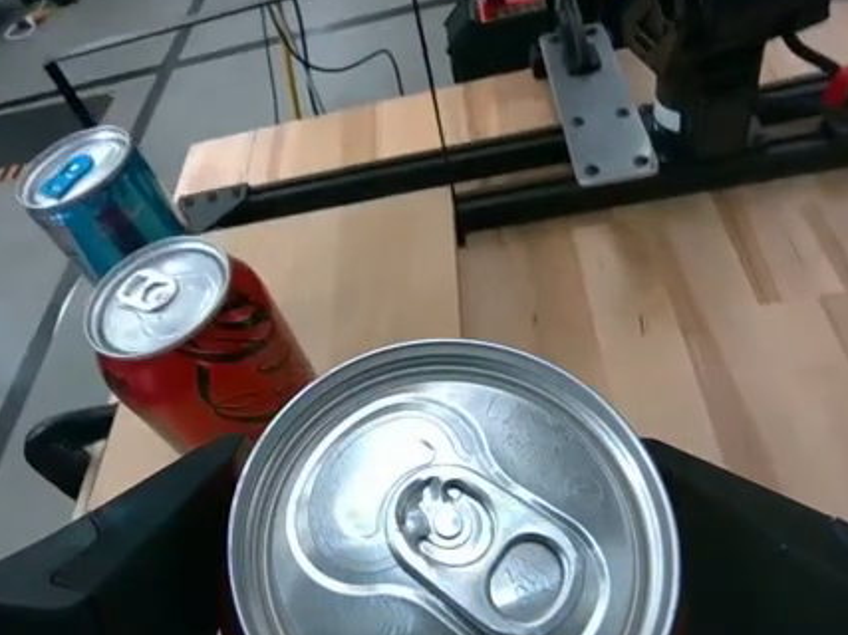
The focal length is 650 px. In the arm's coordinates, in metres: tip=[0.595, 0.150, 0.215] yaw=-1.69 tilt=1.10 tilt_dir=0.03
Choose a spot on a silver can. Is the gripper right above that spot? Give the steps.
Silver can: at (457, 546)
Going straight down, the gripper lands at: (440, 463)
Gap right in the picture ≈ 0.005 m
Gap up in the picture ≈ -0.026 m
Picture right, in the arm's axes = (cos(yaw), sin(yaw)) = (cos(-1.69), sin(-1.69)) = (-0.119, -0.993)
Picture up, in the arm's axes = (-sin(yaw), cos(yaw)) = (0.993, -0.119)
Move = gap right · picture right + gap up · picture up = 0.005 · (-0.119, -0.993) + (-0.026) · (0.993, -0.119) = (-0.026, -0.002) m
New position = tip + move = (0.595, 0.150) + (-0.026, -0.002) = (0.569, 0.148) m
Length of the move = √((-0.026)² + (-0.002)²) = 0.026 m
Lined up (within 0.02 m)? 0.026 ≥ 0.02, so no
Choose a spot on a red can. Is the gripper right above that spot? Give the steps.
Red can: at (201, 358)
Going straight down, the gripper lands at: (440, 463)
Gap right in the picture ≈ -0.084 m
Gap up in the picture ≈ 0.078 m
Picture right, in the arm's axes = (cos(yaw), sin(yaw)) = (cos(-1.69), sin(-1.69)) = (-0.119, -0.993)
Picture up, in the arm's axes = (-sin(yaw), cos(yaw)) = (0.993, -0.119)
Move = gap right · picture right + gap up · picture up = -0.084 · (-0.119, -0.993) + 0.078 · (0.993, -0.119) = (0.087, 0.074) m
New position = tip + move = (0.595, 0.150) + (0.087, 0.074) = (0.682, 0.224) m
Length of the move = √(0.087² + 0.074²) = 0.114 m
Lined up (within 0.02 m)? 0.114 ≥ 0.02, so no
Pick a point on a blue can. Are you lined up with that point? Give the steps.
Blue can: at (94, 199)
Going straight down, the gripper lands at: (440, 463)
Gap right in the picture ≈ -0.136 m
Gap up in the picture ≈ 0.155 m
Picture right, in the arm's axes = (cos(yaw), sin(yaw)) = (cos(-1.69), sin(-1.69)) = (-0.119, -0.993)
Picture up, in the arm's axes = (-sin(yaw), cos(yaw)) = (0.993, -0.119)
Move = gap right · picture right + gap up · picture up = -0.136 · (-0.119, -0.993) + 0.155 · (0.993, -0.119) = (0.170, 0.117) m
New position = tip + move = (0.595, 0.150) + (0.170, 0.117) = (0.765, 0.267) m
Length of the move = √(0.170² + 0.117²) = 0.206 m
Lined up (within 0.02 m)? 0.206 ≥ 0.02, so no
